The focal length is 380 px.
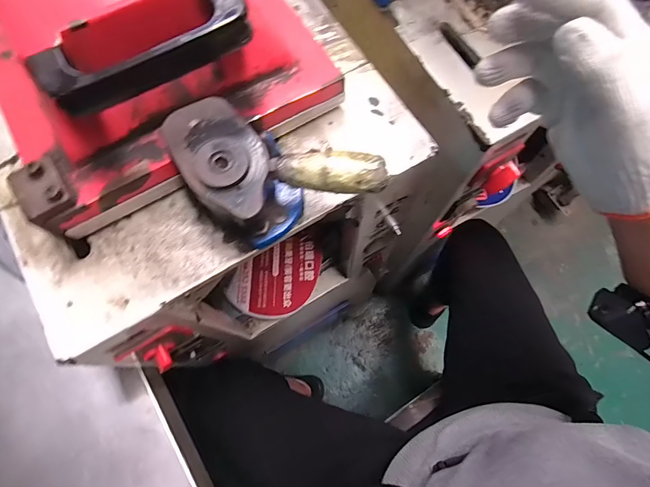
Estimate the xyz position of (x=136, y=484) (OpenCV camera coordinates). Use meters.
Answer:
(-0.219, 0.281, 0.454)

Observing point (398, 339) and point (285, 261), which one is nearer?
point (285, 261)

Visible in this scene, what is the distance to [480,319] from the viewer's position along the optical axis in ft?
1.99

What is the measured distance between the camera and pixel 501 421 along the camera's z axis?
0.47 meters

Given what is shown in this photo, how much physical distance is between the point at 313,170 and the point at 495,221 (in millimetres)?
1223

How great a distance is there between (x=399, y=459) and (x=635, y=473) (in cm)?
30.1

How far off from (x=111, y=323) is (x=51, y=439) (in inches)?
9.31

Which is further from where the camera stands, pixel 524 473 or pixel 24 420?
pixel 24 420

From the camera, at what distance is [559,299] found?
126.6cm

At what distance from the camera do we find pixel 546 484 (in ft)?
0.89

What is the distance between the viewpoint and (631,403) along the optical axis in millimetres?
1138

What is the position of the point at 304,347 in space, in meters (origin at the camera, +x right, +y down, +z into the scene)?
(-0.067, 0.345, 1.257)

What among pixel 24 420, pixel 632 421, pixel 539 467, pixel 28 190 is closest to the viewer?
pixel 539 467

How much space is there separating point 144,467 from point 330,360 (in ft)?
2.67

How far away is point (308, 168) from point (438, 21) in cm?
28.4

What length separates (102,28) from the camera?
26.7 cm

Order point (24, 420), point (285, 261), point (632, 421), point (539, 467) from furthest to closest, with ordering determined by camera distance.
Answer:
point (632, 421)
point (285, 261)
point (24, 420)
point (539, 467)

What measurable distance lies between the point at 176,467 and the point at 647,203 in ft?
1.72

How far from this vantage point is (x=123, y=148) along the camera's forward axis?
33.7 cm

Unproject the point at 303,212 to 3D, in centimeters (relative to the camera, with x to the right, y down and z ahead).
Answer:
(-2.1, -3.0, 36.4)

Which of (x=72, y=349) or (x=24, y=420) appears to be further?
(x=24, y=420)

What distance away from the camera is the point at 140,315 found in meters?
0.34

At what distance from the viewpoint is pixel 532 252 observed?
4.282ft
